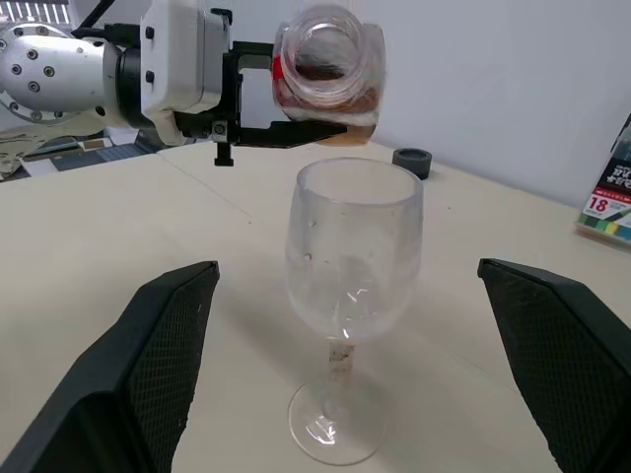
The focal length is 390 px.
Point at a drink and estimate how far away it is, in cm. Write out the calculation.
Position in the image: (330, 103)
Endpoints: (273, 69), (383, 80)
Size in the image = sqrt((383 - 273)^2 + (80 - 69)^2) = 111 px
True size: about 6.0 cm
Distance = focal length * true size / size in the image = 390 * 6.0 / 111 = 21.1 cm
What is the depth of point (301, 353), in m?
0.31
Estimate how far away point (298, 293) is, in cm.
20.5
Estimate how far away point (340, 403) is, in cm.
27.6
